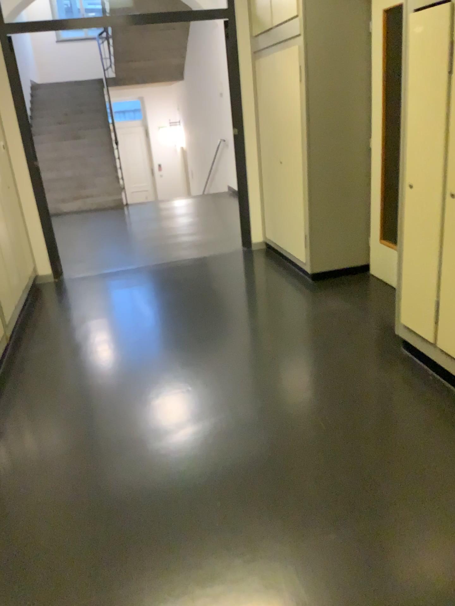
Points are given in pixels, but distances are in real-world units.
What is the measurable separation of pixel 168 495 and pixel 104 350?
1519mm

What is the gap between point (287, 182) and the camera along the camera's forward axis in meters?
4.32

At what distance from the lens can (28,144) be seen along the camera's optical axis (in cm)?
475

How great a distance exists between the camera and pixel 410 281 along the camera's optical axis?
106 inches

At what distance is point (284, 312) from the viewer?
3.71 m

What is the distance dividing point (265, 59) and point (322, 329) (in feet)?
7.78

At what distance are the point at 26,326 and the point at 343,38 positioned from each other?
3.15 m

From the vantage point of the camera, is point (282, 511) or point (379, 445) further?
point (379, 445)

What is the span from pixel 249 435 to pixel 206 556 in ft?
2.27

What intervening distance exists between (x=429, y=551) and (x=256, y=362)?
1.50 m

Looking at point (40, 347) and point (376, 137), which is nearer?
point (40, 347)

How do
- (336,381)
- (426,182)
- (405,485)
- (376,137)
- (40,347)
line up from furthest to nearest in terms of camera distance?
(376,137) → (40,347) → (336,381) → (426,182) → (405,485)

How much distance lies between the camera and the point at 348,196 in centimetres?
403

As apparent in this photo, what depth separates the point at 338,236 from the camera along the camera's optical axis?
4.12 meters

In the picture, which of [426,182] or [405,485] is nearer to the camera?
[405,485]

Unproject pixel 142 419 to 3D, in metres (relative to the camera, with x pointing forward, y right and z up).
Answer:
(2.59, -0.43, -0.62)

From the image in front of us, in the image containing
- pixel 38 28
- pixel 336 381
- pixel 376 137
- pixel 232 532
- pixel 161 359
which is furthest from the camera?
pixel 38 28

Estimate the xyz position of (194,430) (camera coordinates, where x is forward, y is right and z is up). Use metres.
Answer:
(2.45, -0.15, -0.65)

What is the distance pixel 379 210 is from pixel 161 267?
2.14 meters

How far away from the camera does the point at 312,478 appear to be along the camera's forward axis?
207cm

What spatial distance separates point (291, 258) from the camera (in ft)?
15.1

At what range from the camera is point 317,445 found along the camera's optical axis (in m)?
2.26

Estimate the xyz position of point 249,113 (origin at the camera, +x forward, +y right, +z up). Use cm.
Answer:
(489, 22, 176)
